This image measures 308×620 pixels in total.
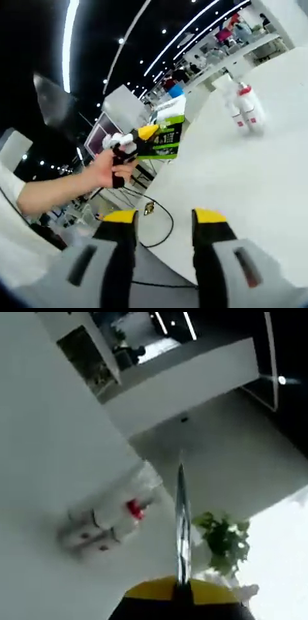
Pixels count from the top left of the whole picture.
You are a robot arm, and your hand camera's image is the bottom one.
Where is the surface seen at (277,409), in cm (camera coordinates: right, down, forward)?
(192.8, -93.4, 300.4)

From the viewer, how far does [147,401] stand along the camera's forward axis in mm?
2680

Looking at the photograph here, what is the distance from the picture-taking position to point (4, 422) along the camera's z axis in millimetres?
307

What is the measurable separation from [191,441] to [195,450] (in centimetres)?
19.1

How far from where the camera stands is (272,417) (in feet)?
9.862

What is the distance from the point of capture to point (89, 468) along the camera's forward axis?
0.559 metres

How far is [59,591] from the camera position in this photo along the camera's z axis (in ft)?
0.805

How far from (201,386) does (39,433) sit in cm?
258.4

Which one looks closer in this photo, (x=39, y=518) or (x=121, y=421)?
(x=39, y=518)

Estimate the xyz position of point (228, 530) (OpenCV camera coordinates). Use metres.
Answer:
(0.385, 0.336, 1.054)

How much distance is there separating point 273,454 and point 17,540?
10.076 feet

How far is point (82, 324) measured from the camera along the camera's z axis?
168.6cm

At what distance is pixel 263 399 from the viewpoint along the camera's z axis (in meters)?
3.060

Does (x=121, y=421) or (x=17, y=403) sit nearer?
(x=17, y=403)

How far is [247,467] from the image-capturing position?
273.9cm

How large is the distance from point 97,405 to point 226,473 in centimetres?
227.3

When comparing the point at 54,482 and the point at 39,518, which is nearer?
the point at 39,518

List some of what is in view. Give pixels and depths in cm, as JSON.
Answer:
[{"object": "green plant", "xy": [224, 538], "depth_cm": 102.8}, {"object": "bottles", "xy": [109, 521], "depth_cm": 30.2}]
